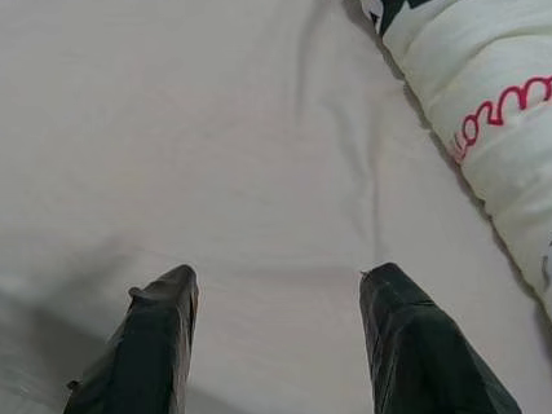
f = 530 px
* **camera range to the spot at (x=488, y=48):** 36 centimeters
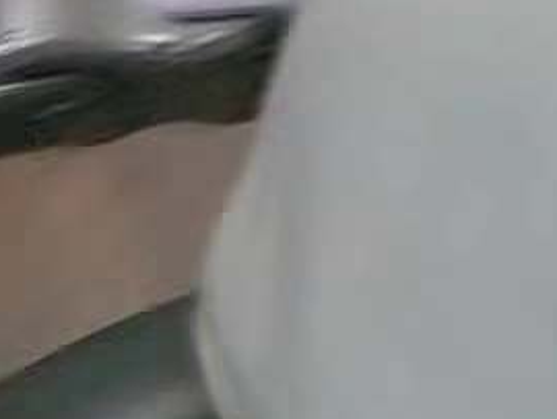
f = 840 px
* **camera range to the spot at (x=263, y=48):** 22 centimeters
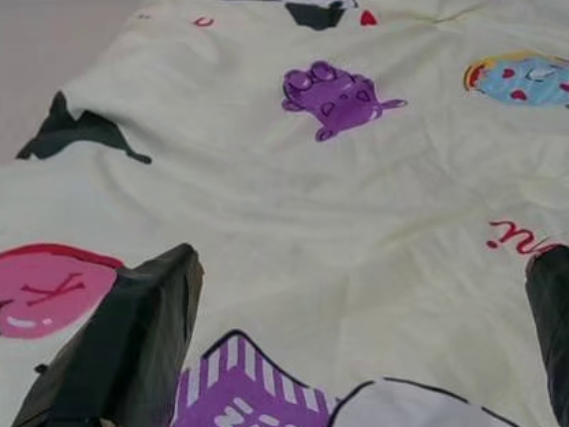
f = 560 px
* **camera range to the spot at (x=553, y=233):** 32 centimeters
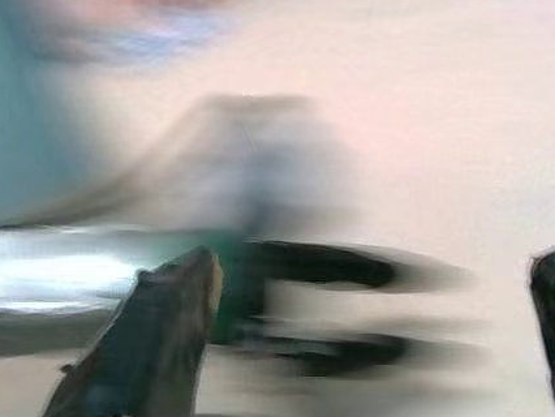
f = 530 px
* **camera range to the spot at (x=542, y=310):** 9 centimeters
